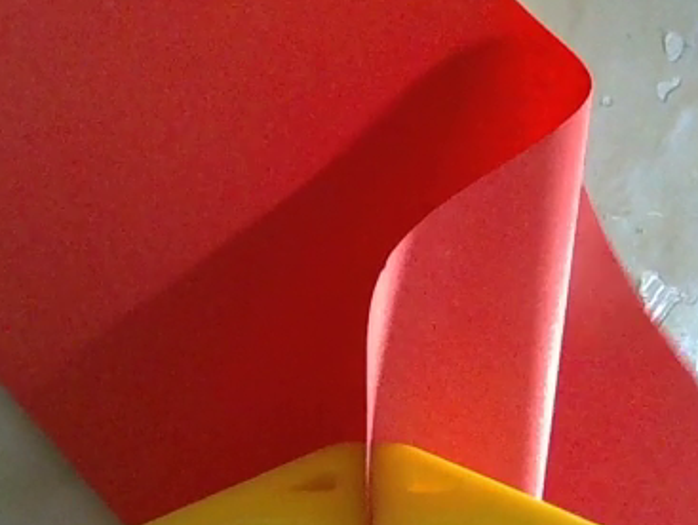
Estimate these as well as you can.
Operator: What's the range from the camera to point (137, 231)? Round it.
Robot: approx. 0.09 m
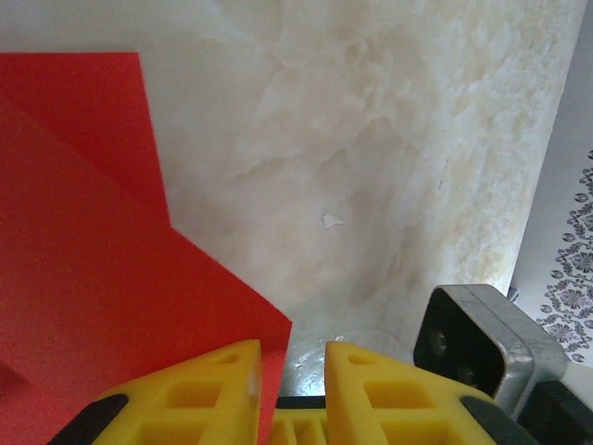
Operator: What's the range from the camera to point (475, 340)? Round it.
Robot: approx. 0.12 m
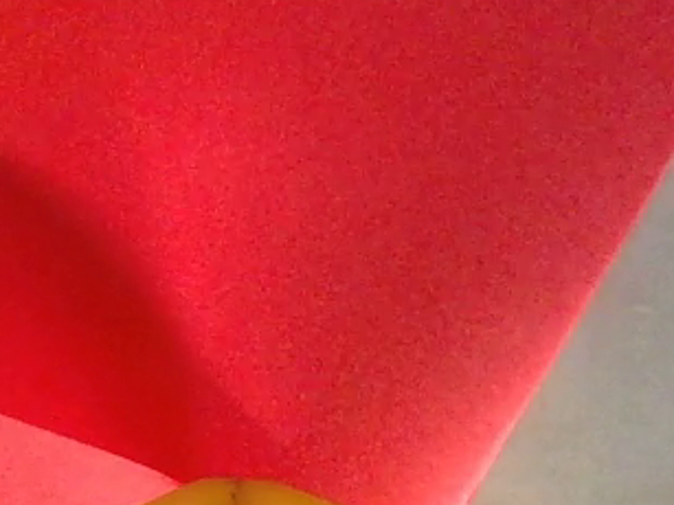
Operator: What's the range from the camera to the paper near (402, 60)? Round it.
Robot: approx. 0.09 m
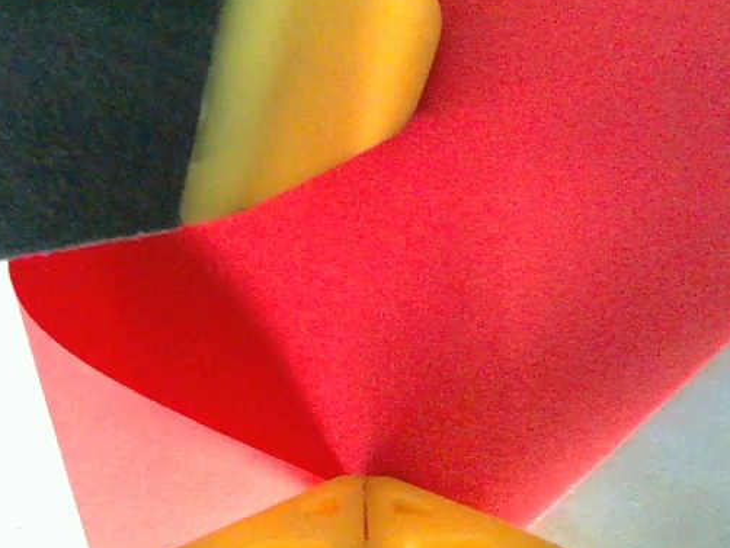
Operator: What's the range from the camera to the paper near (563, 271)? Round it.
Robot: approx. 0.07 m
